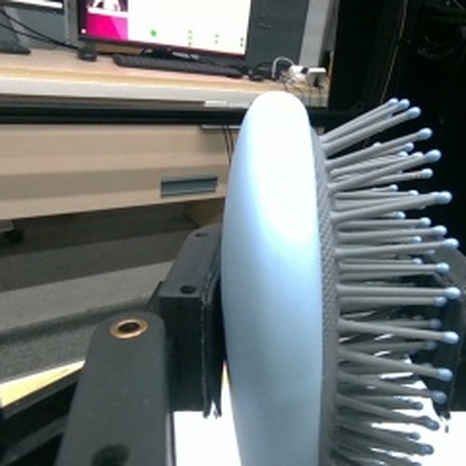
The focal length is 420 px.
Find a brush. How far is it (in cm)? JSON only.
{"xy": [303, 224], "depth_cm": 7.3}
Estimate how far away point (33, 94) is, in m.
1.042
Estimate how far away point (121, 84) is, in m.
1.156
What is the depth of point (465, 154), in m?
1.288
